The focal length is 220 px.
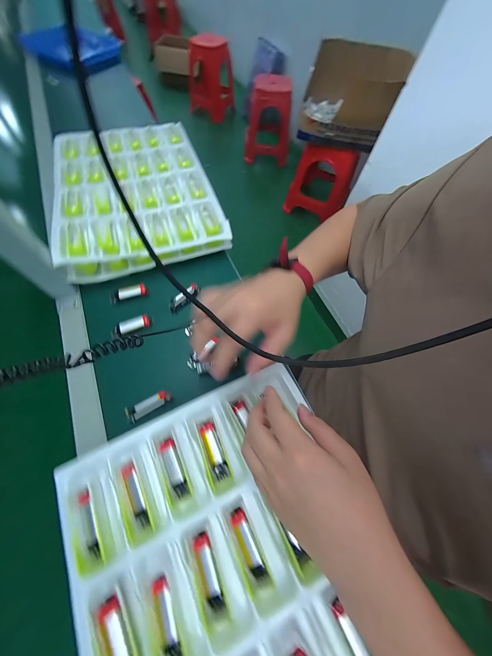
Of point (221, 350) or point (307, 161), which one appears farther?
point (307, 161)

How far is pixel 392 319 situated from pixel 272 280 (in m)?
0.139

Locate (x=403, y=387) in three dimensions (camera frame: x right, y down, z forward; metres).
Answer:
(0.163, 0.062, 0.232)

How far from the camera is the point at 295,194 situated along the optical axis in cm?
156.4

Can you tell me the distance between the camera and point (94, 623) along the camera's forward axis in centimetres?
21.4

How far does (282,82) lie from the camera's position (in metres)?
1.580

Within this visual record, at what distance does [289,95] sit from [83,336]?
213.6 cm

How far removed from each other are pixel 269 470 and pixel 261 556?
130 millimetres

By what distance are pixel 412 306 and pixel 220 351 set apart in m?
0.195

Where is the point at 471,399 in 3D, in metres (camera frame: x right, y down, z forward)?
(0.183, 0.058, 0.181)

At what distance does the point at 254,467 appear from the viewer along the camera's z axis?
21.1cm

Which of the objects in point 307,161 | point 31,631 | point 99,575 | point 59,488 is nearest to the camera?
point 99,575

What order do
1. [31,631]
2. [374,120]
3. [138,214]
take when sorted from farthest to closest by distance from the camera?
[374,120], [31,631], [138,214]

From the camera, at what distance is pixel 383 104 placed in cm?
103.4

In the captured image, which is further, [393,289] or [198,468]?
[198,468]

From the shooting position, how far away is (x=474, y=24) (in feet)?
1.615

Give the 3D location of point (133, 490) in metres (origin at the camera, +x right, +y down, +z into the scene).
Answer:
(-0.136, 0.195, 0.269)

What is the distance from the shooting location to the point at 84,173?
1.750 ft

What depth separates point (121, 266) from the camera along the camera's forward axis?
43.6 centimetres

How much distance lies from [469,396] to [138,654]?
0.381 metres

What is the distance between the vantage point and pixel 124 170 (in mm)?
514

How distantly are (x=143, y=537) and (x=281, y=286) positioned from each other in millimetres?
320

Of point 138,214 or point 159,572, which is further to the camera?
point 138,214
